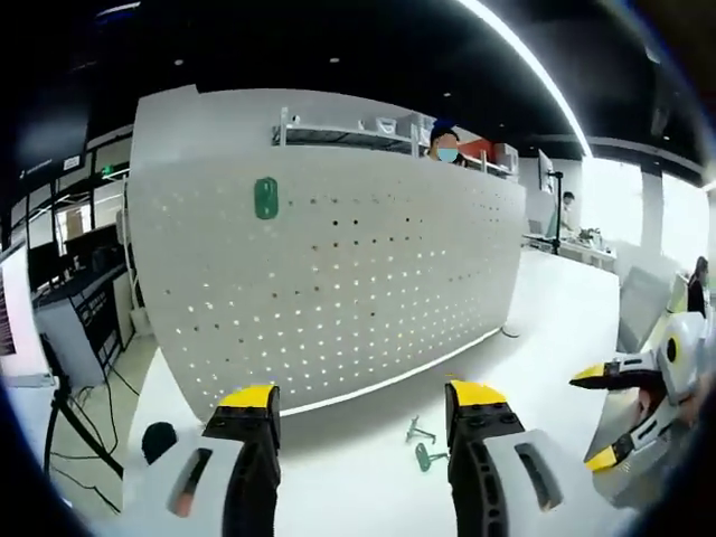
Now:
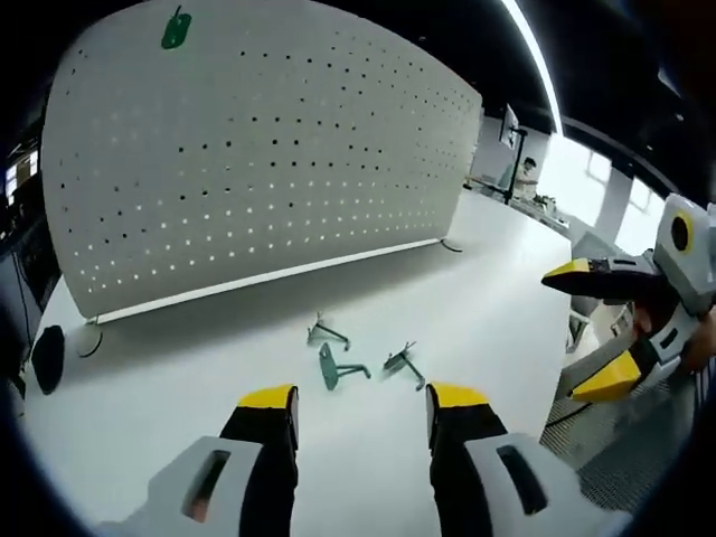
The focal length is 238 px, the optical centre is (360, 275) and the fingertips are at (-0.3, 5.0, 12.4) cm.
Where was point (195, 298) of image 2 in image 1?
[296, 412]
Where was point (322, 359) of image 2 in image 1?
[418, 454]
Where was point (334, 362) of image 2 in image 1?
[427, 454]
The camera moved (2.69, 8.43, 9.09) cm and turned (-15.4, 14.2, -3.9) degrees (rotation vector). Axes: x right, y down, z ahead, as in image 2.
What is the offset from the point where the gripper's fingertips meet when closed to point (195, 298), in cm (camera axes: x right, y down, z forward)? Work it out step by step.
Same point in image 1: (296, 412)
Lens distortion: too large to triangulate
Estimated depth ≈ 24.5 cm
Right of the camera ≈ -20.7 cm
Down from the camera ≈ 2.9 cm
From the fingertips = (right, down, depth) - fingertips = (-20.7, 2.9, 24.5) - (-0.3, 5.0, 12.4) = (-20.4, -2.1, 12.1) cm
Is that point where the fingertips would close? no
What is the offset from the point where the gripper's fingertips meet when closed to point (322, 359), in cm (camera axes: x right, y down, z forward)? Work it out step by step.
Same point in image 1: (418, 454)
Lens distortion: too large to triangulate
Estimated depth ≈ 20.6 cm
Right of the camera ≈ -3.4 cm
Down from the camera ≈ 7.7 cm
From the fingertips = (right, down, depth) - fingertips = (-3.4, 7.7, 20.6) - (-0.3, 5.0, 12.4) = (-3.1, 2.7, 8.2) cm
Is that point where the fingertips would close? no
